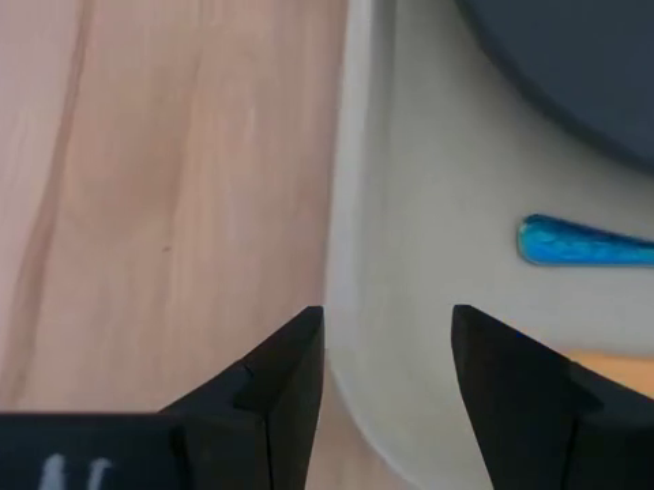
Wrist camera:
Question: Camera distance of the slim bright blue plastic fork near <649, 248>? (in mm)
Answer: The depth is 164mm.

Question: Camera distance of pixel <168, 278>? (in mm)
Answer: The depth is 169mm.

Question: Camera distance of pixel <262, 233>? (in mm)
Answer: The depth is 173mm.

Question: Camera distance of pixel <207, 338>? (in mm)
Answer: The depth is 164mm.

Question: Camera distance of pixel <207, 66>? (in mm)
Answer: The depth is 191mm.

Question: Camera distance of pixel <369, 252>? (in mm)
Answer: The depth is 161mm.

